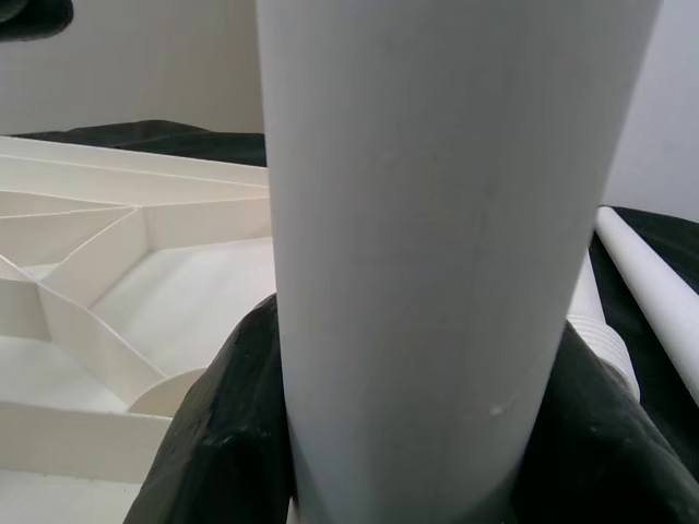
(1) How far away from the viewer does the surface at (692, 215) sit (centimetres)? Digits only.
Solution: 46.1
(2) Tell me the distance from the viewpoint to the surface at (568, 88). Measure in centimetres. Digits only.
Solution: 4.6
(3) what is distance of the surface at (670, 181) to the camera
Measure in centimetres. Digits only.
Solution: 46.3
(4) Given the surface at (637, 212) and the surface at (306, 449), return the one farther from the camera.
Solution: surface at (637, 212)
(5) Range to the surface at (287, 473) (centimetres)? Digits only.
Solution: 6.4
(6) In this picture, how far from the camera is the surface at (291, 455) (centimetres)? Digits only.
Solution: 6.4
